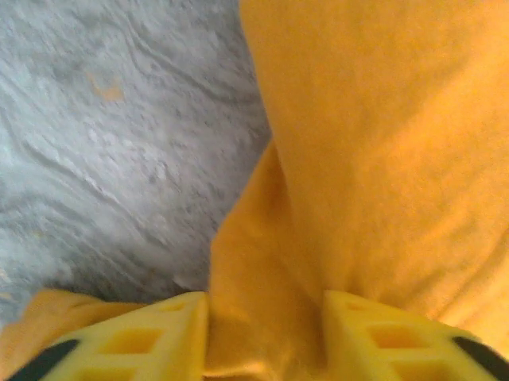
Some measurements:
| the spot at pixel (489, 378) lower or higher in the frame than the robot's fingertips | Lower |
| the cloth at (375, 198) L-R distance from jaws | Right 39 millimetres |
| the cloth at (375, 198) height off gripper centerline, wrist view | Up 23 millimetres |
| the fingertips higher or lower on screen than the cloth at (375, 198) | Lower |
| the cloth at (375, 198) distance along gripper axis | 29 millimetres |
